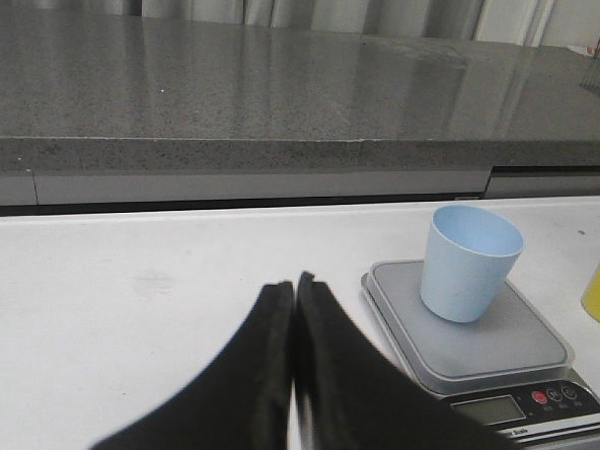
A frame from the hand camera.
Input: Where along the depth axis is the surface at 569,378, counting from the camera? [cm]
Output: Roughly 42.9 cm
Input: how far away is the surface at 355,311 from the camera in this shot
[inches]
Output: Roughly 19.5 in
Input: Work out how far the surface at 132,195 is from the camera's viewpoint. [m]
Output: Roughly 0.586 m
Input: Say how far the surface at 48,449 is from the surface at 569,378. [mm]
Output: Roughly 404 mm
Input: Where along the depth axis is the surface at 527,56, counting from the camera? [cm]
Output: Roughly 117.8 cm
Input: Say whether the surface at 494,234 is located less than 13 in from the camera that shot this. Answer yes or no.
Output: No
